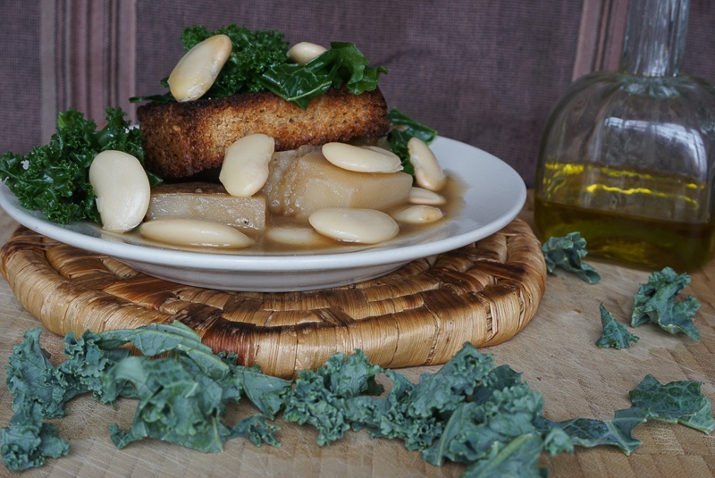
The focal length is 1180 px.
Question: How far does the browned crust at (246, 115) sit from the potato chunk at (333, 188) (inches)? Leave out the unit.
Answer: 1.9

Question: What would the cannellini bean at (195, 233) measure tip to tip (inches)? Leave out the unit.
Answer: 1.6

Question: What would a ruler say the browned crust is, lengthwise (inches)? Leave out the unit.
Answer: 3.8

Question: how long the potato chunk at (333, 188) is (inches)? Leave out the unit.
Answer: 2.1

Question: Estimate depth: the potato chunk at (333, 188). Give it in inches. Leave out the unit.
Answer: 17.1

